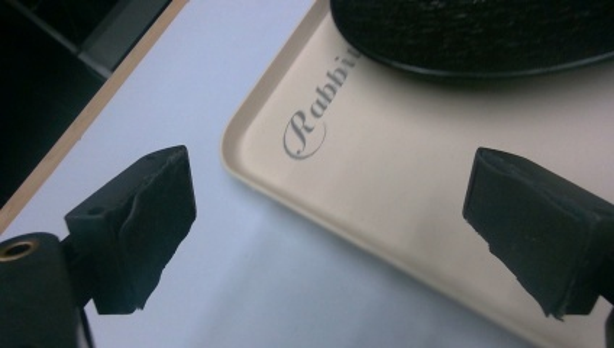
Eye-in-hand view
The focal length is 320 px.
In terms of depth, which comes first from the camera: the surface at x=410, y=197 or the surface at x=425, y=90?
surface at x=410, y=197

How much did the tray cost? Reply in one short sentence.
I can't tell the tray's price from this photo.

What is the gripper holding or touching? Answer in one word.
Nothing

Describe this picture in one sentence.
A robot gripper's two dark fingers are open over a pale surface with a cream tray that has grey lettering and a black, rounded object on it.

